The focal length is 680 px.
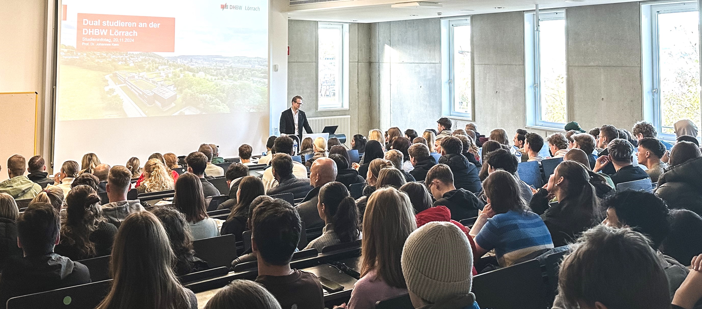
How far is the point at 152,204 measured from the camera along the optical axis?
17.9 ft

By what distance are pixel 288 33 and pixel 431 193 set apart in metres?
9.14

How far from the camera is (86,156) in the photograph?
274 inches

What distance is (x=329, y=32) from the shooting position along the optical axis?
567 inches

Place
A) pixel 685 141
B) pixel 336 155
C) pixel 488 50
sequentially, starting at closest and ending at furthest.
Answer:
pixel 685 141 < pixel 336 155 < pixel 488 50

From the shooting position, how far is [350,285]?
10.8ft

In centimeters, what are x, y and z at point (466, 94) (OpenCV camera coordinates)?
(224, -117, 1350)

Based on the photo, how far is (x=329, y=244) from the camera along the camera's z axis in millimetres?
3879

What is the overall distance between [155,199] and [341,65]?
945 cm

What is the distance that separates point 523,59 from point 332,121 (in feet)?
13.8

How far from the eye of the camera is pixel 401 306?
8.13 feet

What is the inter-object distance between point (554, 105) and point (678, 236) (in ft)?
29.6

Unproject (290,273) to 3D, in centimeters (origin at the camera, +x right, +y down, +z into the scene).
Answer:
(-23, 45, 255)

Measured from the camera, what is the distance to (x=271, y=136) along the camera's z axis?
371 inches

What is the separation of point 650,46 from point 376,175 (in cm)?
679

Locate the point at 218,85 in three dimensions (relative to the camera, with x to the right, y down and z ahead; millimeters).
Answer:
(-2289, -1187, 11687)

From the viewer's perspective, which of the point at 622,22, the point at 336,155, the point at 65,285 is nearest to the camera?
the point at 65,285

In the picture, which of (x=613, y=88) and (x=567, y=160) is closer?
(x=567, y=160)

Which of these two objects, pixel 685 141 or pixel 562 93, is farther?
pixel 562 93

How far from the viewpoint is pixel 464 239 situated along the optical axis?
2073 millimetres

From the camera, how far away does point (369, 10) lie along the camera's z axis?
11.9 metres

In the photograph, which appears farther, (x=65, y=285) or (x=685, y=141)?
(x=685, y=141)

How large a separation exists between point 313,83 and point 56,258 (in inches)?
444
